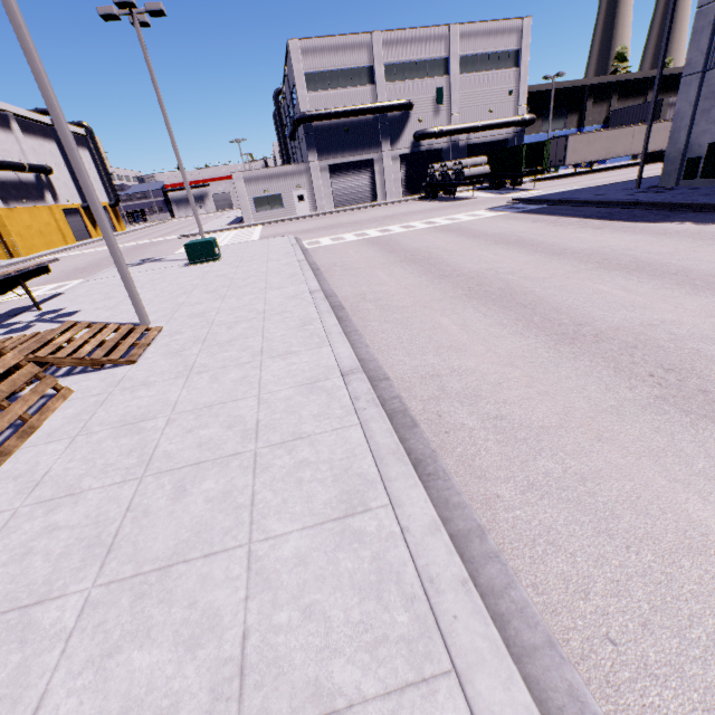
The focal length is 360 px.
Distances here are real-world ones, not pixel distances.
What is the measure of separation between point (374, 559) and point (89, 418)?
4.87 metres

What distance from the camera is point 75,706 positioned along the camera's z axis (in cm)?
217

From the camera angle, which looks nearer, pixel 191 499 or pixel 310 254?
pixel 191 499

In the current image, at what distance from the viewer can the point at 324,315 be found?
7.94 metres

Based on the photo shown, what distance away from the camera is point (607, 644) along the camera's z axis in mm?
2305

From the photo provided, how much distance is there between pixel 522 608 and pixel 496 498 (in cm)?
101

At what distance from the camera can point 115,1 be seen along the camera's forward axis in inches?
524

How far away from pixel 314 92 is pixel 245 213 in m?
13.6

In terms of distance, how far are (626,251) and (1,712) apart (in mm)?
13737

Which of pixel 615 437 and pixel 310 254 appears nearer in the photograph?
pixel 615 437

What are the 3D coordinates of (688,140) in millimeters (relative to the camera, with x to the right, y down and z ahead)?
(16562, -10865, 17875)

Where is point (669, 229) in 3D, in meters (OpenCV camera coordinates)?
(10.37, -4.25, 11.87)

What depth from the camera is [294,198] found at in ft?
127

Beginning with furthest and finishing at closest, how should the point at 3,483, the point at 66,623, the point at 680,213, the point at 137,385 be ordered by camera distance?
the point at 680,213
the point at 137,385
the point at 3,483
the point at 66,623

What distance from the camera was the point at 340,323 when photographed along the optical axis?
7992 millimetres

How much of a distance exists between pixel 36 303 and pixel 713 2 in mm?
30457

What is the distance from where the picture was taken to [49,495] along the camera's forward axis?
3904 millimetres

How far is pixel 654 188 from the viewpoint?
19.5 meters

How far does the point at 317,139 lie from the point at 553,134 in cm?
3681

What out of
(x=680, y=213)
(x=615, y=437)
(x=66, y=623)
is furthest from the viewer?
(x=680, y=213)

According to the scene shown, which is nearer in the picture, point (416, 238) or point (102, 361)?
point (102, 361)

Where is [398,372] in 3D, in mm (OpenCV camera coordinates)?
(663, 245, 5812)

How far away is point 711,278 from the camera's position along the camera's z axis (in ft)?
24.8
